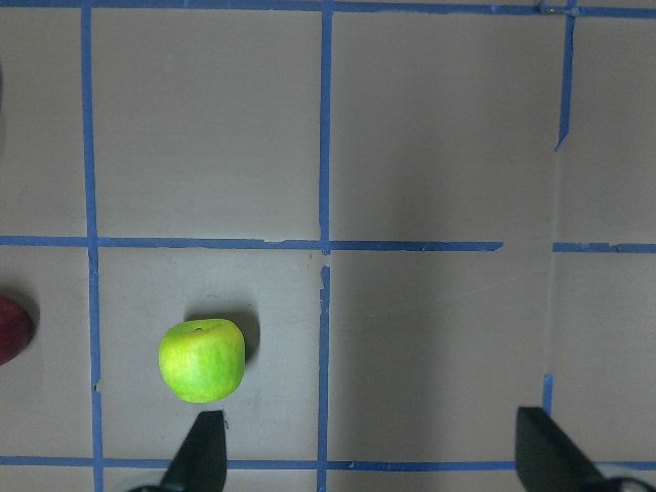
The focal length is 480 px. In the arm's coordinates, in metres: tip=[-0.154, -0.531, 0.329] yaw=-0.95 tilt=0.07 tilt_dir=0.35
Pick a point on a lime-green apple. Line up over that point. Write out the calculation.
Lime-green apple: at (202, 361)
Where the gripper would land: (339, 288)
Offset right in the picture ≈ -0.128 m
Offset up in the picture ≈ -0.056 m
Picture right, in the arm's axes = (cos(yaw), sin(yaw)) = (cos(-0.95), sin(-0.95)) = (0.582, -0.813)
Picture up, in the arm's axes = (-sin(yaw), cos(yaw)) = (0.813, 0.582)
Move = offset right × picture right + offset up × picture up = -0.128 × (0.582, -0.813) + (-0.056) × (0.813, 0.582) = (-0.120, 0.071) m
Goal = tip + move = (-0.154, -0.531) + (-0.120, 0.071) = (-0.274, -0.460) m
Distance to move = √((-0.120)² + 0.071²) = 0.139 m
Lined up to begin with (within 0.02 m)? 0.139 ≥ 0.02, so no
